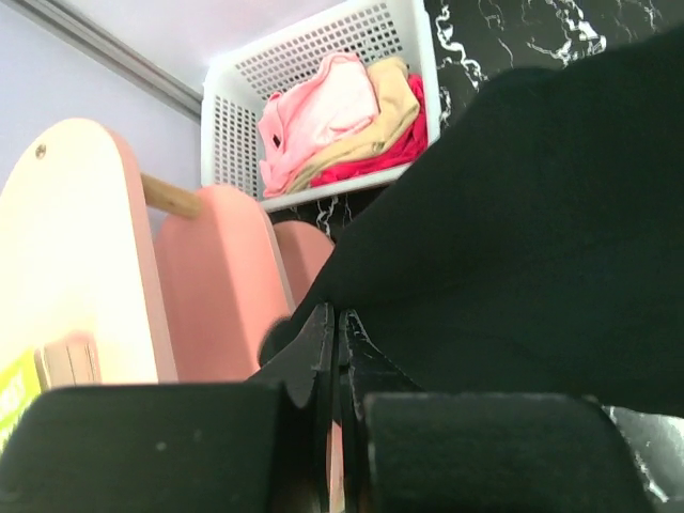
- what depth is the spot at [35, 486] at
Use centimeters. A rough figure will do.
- Looks like 3 cm.
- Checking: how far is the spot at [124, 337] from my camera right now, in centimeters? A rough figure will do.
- 26 cm.
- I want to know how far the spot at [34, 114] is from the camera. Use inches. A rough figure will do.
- Somewhere near 17 in.
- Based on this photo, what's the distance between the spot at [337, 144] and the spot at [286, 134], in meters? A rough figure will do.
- About 0.12 m, straight-line.
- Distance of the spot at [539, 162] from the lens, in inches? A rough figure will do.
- 7 in or so.
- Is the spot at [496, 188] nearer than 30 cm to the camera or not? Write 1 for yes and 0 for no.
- 1
